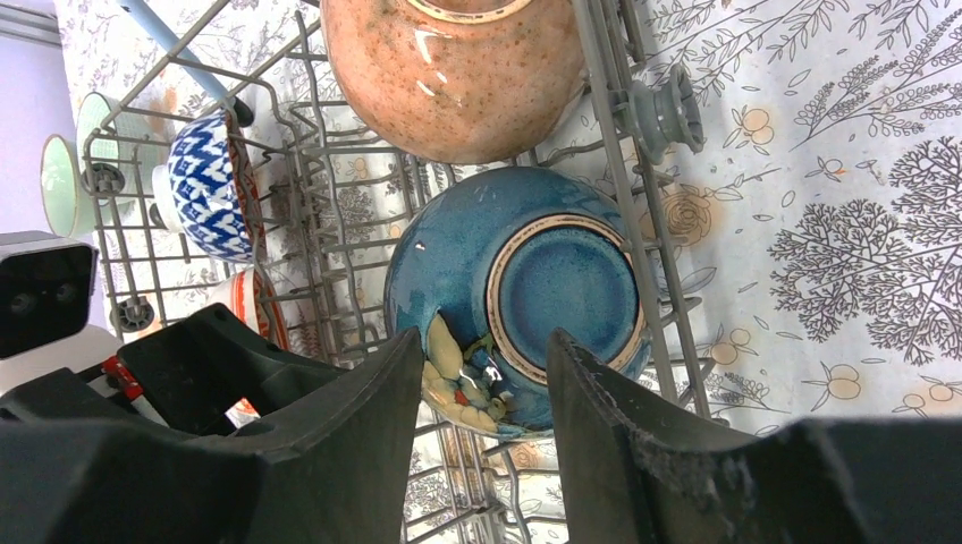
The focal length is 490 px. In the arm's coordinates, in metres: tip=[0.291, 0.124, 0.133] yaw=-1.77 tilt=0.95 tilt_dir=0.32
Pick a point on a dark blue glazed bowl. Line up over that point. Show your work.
Dark blue glazed bowl: at (509, 269)
Spot straight below the gripper: (511, 329)
Gap right in the image ~ -0.004 m
Gap up in the image ~ 0.020 m
Image right, in the arm's axes = (cos(yaw), sin(yaw)) = (cos(-1.77), sin(-1.77)) = (-0.198, -0.980)
Image up, in the arm's axes = (-sin(yaw), cos(yaw)) = (0.980, -0.198)
Move = gap right * image right + gap up * image up = -0.004 * (-0.198, -0.980) + 0.020 * (0.980, -0.198) = (0.020, 0.000) m
Goal = tip + move = (0.291, 0.124) + (0.020, 0.000) = (0.311, 0.124) m
Length of the move = sqrt(0.020**2 + 0.000**2) = 0.02000 m
Already lined up (within 0.02 m)? 0.02000 >= 0.02, so no
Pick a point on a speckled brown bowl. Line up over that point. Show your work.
Speckled brown bowl: at (458, 70)
Spot straight below the gripper: (511, 329)
Gap right in the image ~ -0.032 m
Gap up in the image ~ 0.093 m
Image right, in the arm's axes = (cos(yaw), sin(yaw)) = (cos(-1.77), sin(-1.77)) = (-0.198, -0.980)
Image up, in the arm's axes = (-sin(yaw), cos(yaw)) = (0.980, -0.198)
Move = gap right * image right + gap up * image up = -0.032 * (-0.198, -0.980) + 0.093 * (0.980, -0.198) = (0.097, 0.013) m
Goal = tip + move = (0.291, 0.124) + (0.097, 0.013) = (0.388, 0.137) m
Length of the move = sqrt(0.097**2 + 0.013**2) = 0.098 m
Already lined up (within 0.02 m)? 0.098 >= 0.02, so no
